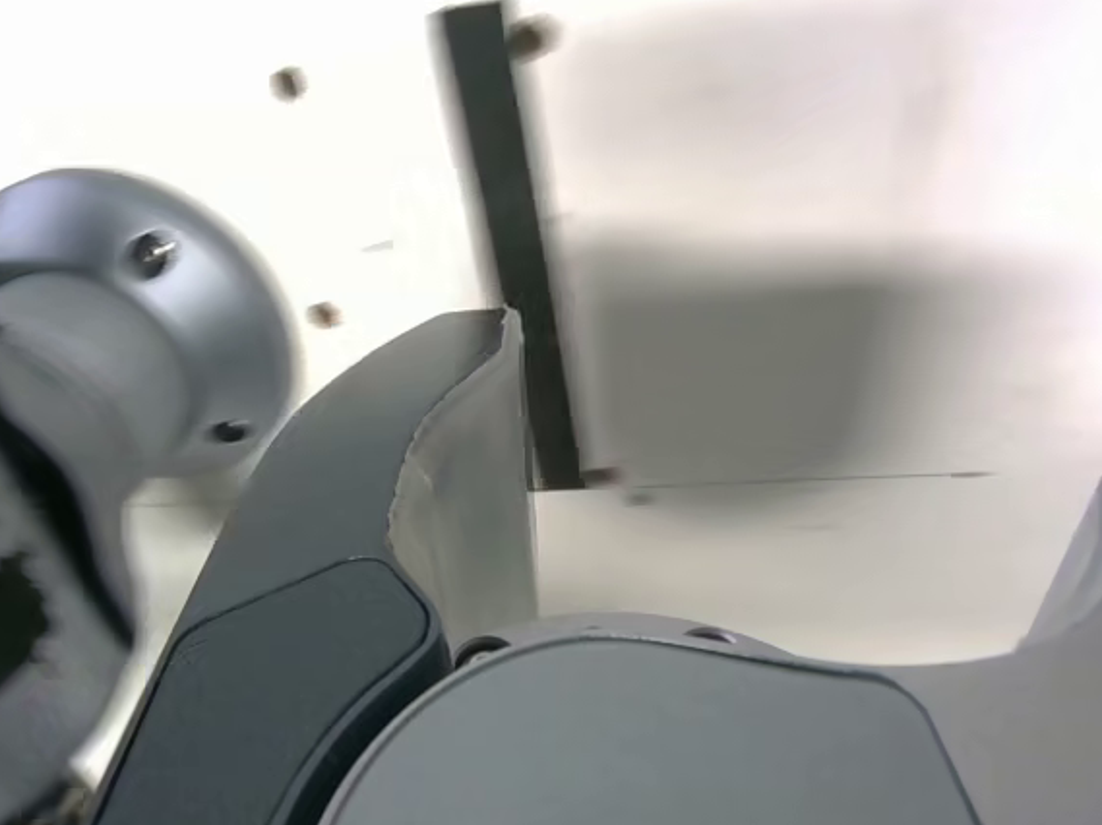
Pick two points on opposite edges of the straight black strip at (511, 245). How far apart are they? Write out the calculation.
Physical span: about 14.8 cm
Edge pixels: (470, 6), (554, 489)
Span in pixels = sqrt((554 - 470)^2 + (489 - 6)^2) = 490 px
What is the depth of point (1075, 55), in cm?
16.7
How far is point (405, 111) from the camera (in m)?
0.194
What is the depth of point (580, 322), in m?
0.220
